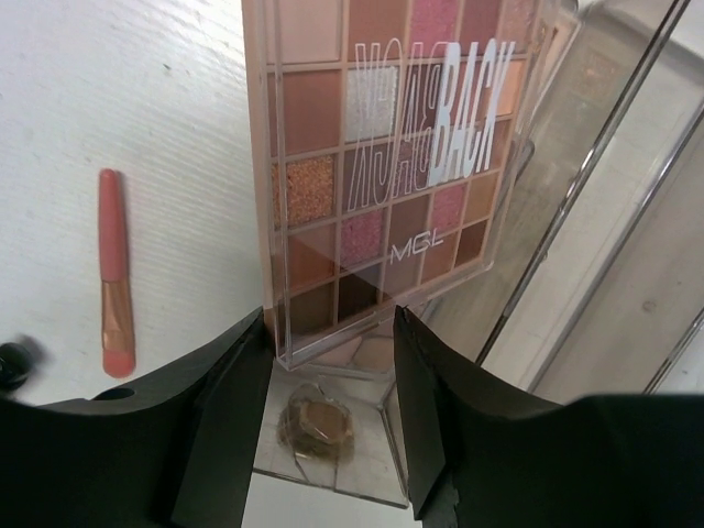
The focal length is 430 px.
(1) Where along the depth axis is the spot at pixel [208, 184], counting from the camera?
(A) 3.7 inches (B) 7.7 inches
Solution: B
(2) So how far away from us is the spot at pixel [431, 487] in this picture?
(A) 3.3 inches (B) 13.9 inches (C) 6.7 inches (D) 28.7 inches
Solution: A
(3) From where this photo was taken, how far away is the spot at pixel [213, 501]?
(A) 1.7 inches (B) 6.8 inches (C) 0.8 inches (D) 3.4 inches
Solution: D
